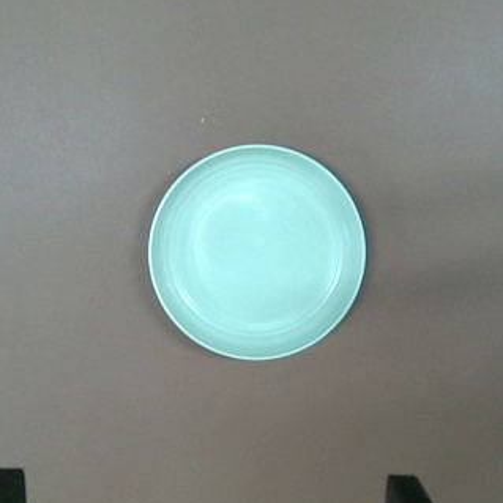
Prompt: In the real world, how wide is the green plate seen at (259, 238)? (in mm)
Response: 186 mm.

